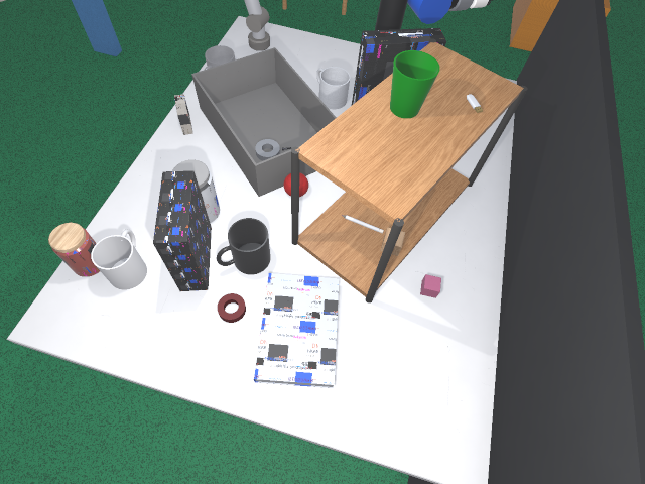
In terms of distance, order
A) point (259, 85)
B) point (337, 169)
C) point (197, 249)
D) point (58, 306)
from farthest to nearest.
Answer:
point (259, 85)
point (58, 306)
point (197, 249)
point (337, 169)

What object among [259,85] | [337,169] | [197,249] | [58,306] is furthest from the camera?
[259,85]

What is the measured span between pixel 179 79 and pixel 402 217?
6.622 feet

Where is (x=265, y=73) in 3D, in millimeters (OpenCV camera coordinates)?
(-174, -516, 1275)

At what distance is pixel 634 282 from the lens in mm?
558

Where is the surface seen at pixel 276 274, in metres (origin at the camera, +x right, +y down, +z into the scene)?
(-0.104, 0.074, 0.947)

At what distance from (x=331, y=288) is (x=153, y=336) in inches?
15.49

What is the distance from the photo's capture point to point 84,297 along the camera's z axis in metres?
0.922

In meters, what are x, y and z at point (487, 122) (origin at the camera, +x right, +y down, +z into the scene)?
(0.325, -0.235, 0.821)

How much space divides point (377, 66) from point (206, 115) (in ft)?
1.718

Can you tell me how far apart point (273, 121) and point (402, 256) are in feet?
1.857

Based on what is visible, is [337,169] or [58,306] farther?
[58,306]

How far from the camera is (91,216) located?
179.3 centimetres

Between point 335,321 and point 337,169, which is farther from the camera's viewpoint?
point 335,321

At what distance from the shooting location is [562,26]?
43.02 inches

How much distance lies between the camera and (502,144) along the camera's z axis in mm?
1246

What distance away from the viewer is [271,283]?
934mm

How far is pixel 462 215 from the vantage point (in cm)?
110.1

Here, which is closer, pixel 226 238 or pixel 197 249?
pixel 197 249

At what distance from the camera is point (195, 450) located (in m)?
1.358

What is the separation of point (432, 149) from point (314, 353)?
465 millimetres

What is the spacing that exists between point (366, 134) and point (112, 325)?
2.179 feet

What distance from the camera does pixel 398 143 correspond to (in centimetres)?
77.7
